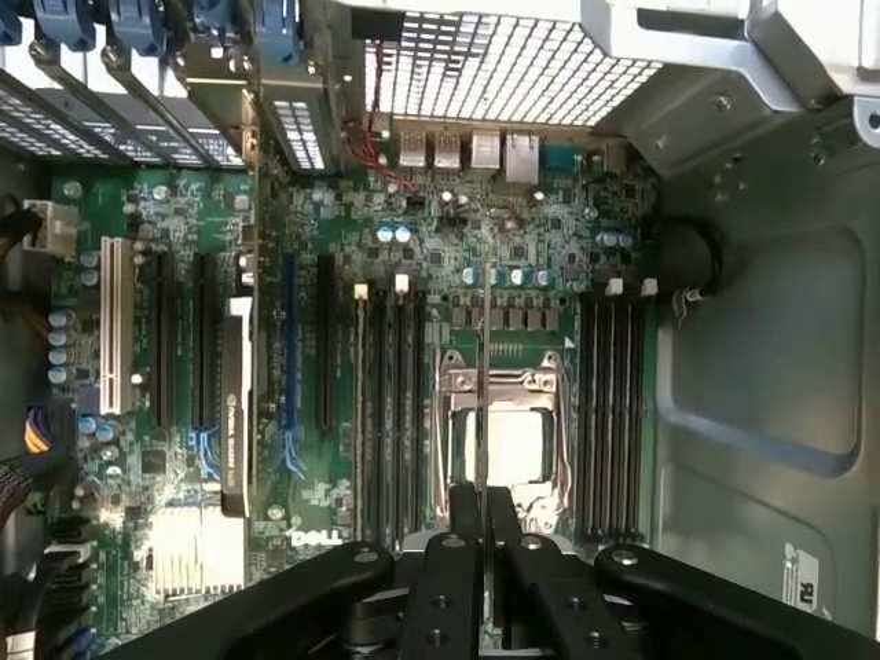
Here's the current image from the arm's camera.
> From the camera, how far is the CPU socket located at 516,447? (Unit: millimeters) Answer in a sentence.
Relative to the camera, the CPU socket located at 516,447 sits at a depth of 294 mm.
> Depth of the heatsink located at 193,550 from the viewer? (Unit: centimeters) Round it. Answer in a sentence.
Looking through the camera, the heatsink located at 193,550 is about 27 cm away.
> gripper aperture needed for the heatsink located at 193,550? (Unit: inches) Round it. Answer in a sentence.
The real-world width of the heatsink located at 193,550 is close to 2 in.
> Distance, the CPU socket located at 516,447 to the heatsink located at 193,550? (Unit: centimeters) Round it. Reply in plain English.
Straight-line distance, the CPU socket located at 516,447 to the heatsink located at 193,550: 17 cm.
